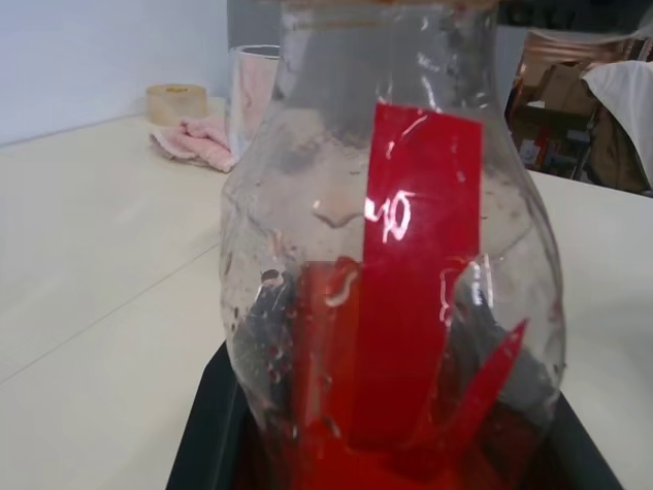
(1) Estimate the distance between the camera and the point at (217,422).
Solution: 62 mm
(2) Which lies at a shorter distance from the camera: the point at (191,263) or the point at (218,377)?
Solution: The point at (218,377)
(3) In three-dimensional space, how far apart are the point at (183,85) and the point at (191,263)?
Solution: 483 mm
(4) From the camera, how far is the point at (68,317)?
Solution: 286 mm
